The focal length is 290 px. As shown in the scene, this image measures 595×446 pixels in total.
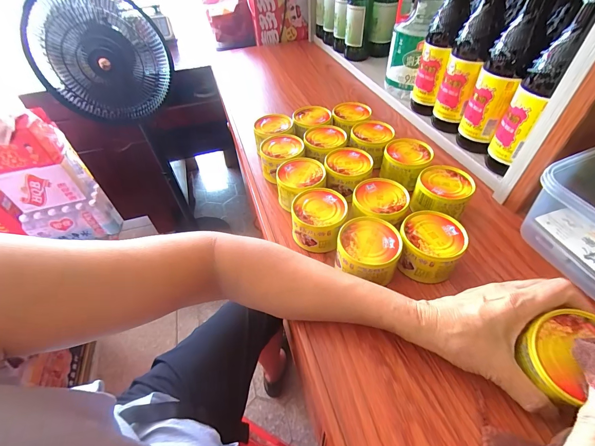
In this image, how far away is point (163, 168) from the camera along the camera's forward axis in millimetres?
1293

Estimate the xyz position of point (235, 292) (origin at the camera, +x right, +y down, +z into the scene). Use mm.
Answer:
(-64, 71, 296)

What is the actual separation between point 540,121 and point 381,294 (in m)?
0.305

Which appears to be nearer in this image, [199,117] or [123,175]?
[199,117]

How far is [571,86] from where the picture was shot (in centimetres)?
31.3

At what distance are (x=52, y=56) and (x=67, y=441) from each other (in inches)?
37.85

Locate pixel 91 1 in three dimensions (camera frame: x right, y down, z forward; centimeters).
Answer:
(-53.3, -57.5, 75.0)

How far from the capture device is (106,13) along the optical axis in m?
0.774

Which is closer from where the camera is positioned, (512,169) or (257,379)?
(512,169)

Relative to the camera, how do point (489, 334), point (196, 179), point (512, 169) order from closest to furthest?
1. point (489, 334)
2. point (512, 169)
3. point (196, 179)

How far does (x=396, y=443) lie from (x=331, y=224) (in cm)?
21.3

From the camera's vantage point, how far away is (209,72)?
3.627ft

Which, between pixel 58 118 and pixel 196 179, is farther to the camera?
pixel 196 179

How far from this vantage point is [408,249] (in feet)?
1.065

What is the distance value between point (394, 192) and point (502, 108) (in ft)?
0.710

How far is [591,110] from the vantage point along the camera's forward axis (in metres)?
0.310

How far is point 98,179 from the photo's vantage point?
133.7 centimetres

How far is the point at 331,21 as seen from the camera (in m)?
0.917

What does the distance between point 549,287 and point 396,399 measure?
0.161m

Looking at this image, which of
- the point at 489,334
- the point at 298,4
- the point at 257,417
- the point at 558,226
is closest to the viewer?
the point at 489,334

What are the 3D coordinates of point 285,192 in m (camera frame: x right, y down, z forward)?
(-0.017, -0.043, 0.410)

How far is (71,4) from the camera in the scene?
0.742 metres

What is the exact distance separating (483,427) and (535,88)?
15.66 inches
